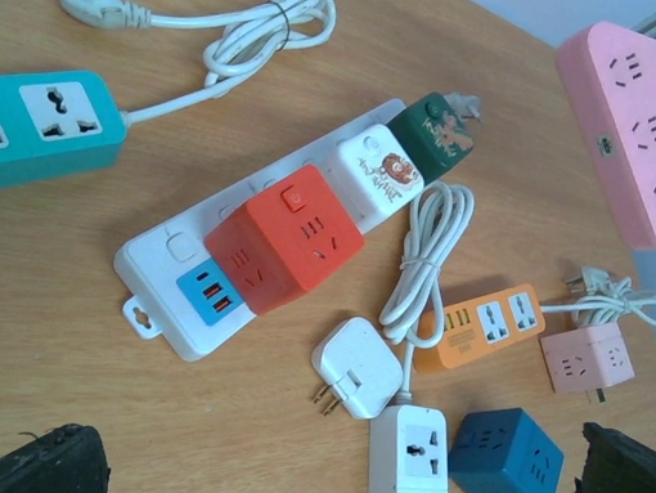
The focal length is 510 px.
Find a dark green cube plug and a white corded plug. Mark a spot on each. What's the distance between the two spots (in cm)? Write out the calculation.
Dark green cube plug: at (430, 129), depth ≈ 37.5 cm
White corded plug: at (360, 371), depth ≈ 36.3 cm
Offset in the image plane ≈ 18.5 cm
Depth offset = 37.5 - 36.3 = 1.2 cm
Total distance = √(offset in the image plane² + depth offset²) = √(18.5² + 1.2²) = 18.5 cm
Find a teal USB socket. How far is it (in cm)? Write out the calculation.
Location: (0, 129)
Edge pixels: (21, 75), (28, 180)
Apparent size = √((28 - 21)² + (180 - 75)²) = 105 px
Physical size ≈ 5.7 cm
Distance from the camera = focal length × physical size / apparent size = 510 × 5.7 / 105 = 27.7 cm
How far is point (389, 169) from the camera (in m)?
0.333
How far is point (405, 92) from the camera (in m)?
0.524
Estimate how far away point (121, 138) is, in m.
0.296
